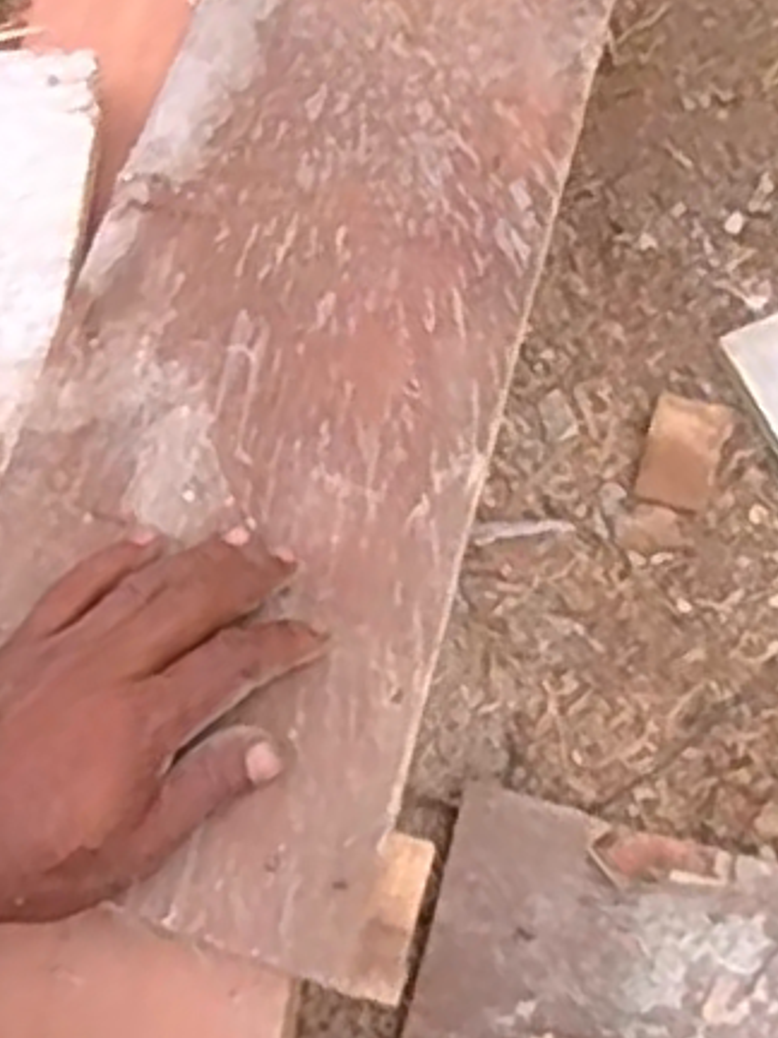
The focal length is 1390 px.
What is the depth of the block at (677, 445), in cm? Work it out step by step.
Opposite edges: (700, 400), (669, 509)
Physical size ≈ 5.7 cm
Size in pixels = √((700 − 669)² + (509 − 400)²) = 113 px
Distance = focal length × physical size ÷ size in pixels = 1390 × 5.7 ÷ 113 = 70.1 cm
